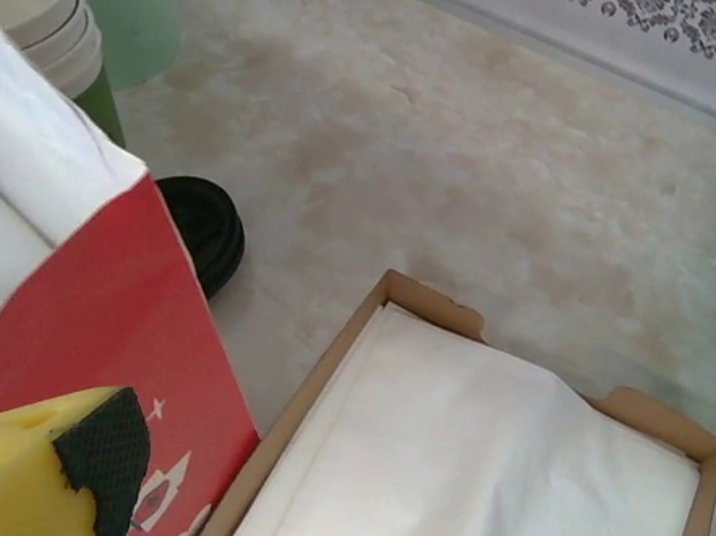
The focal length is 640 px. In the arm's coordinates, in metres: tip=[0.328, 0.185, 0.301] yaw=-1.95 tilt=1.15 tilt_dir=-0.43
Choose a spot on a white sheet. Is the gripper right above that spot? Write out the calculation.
White sheet: pixel (443, 447)
Spot straight below the gripper: below the picture
Error right in the picture ≈ 0.020 m
Error up in the picture ≈ 0.071 m
Picture right, in the arm's axes = (cos(yaw), sin(yaw)) = (cos(-1.95), sin(-1.95)) = (-0.370, -0.929)
Picture up, in the arm's axes = (-sin(yaw), cos(yaw)) = (0.929, -0.370)
Move = error right × picture right + error up × picture up = 0.020 × (-0.370, -0.929) + 0.071 × (0.929, -0.370) = (0.059, -0.045) m
New position = tip + move = (0.328, 0.185) + (0.059, -0.045) = (0.387, 0.140) m
Length of the move = √(0.059² + (-0.045)²) = 0.074 m
Lined up (within 0.02 m)? 0.074 ≥ 0.02, so no
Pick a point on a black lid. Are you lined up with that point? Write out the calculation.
Black lid: pixel (204, 216)
Spot straight below the gripper: below the picture
Error right in the picture ≈ -0.135 m
Error up in the picture ≈ 0.213 m
Picture right, in the arm's axes = (cos(yaw), sin(yaw)) = (cos(-1.95), sin(-1.95)) = (-0.370, -0.929)
Picture up, in the arm's axes = (-sin(yaw), cos(yaw)) = (0.929, -0.370)
Move = error right × picture right + error up × picture up = -0.135 × (-0.370, -0.929) + 0.213 × (0.929, -0.370) = (0.248, 0.047) m
New position = tip + move = (0.328, 0.185) + (0.248, 0.047) = (0.576, 0.232) m
Length of the move = √(0.248² + 0.047²) = 0.252 m
Lined up (within 0.02 m)? 0.252 ≥ 0.02, so no
